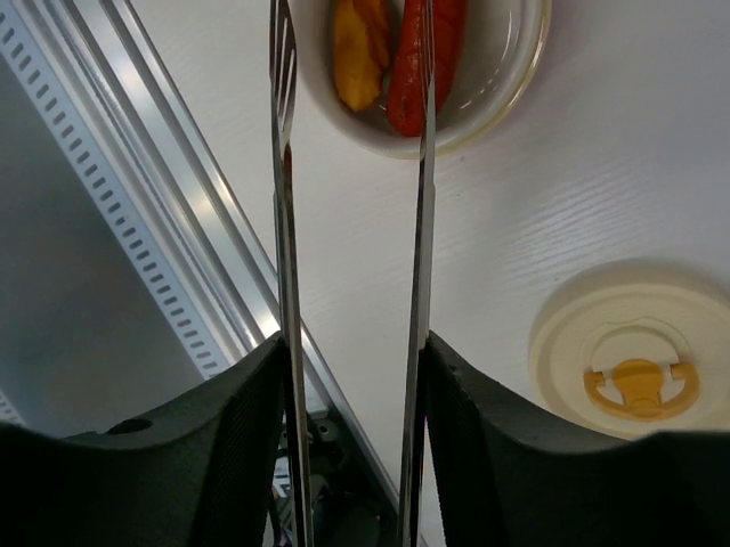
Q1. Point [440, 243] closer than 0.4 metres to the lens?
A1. yes

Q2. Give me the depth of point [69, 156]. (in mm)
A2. around 357 millimetres

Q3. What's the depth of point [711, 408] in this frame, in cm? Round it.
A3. around 24 centimetres

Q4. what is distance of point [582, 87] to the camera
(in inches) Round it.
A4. around 9 inches

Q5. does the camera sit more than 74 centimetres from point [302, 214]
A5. no

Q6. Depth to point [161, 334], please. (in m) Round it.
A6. around 0.40 metres

